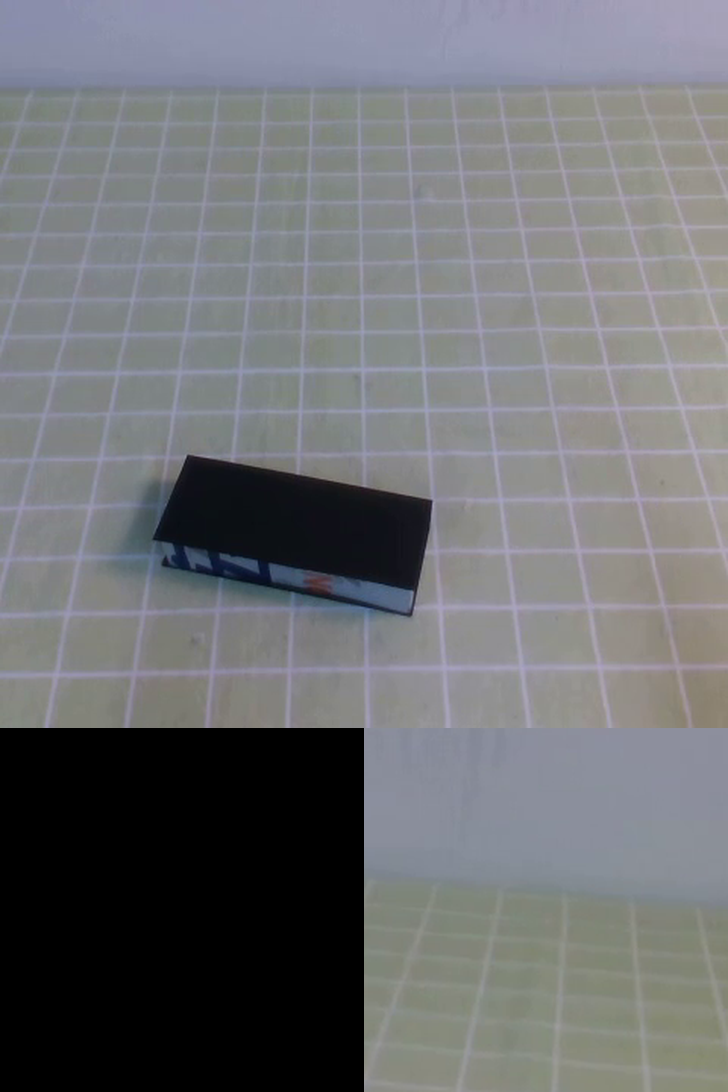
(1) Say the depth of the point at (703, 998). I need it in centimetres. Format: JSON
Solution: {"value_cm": 67.8}
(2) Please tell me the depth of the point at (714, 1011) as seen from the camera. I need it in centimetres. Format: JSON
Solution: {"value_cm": 66.3}
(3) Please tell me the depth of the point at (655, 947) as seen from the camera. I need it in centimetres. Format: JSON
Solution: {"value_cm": 74.6}
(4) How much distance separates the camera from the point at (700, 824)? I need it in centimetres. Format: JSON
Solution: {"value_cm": 77.6}
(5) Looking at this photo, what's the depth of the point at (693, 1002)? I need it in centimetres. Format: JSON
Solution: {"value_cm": 67.1}
